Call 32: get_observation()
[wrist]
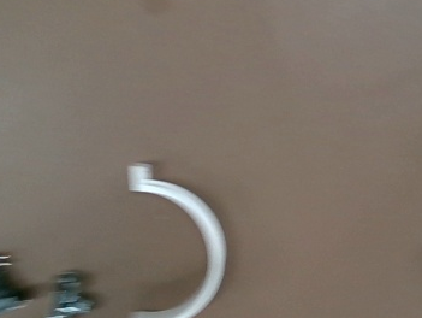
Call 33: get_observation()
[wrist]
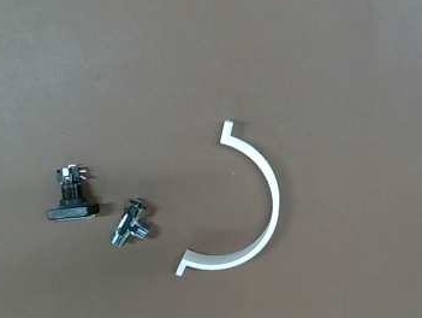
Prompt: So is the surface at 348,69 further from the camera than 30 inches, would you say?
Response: no

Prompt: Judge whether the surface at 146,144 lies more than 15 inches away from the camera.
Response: yes

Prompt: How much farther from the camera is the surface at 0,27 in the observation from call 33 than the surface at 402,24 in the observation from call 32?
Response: 4.5 inches

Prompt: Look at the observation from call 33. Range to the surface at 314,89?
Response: roughly 20.3 inches

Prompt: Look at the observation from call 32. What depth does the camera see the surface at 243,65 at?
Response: roughly 18.4 inches

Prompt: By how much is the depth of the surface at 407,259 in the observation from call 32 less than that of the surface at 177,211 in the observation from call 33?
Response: 3.0 inches

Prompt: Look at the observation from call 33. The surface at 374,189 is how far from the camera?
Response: roughly 20.7 inches

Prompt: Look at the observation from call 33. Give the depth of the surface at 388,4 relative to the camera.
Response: roughly 19.2 inches

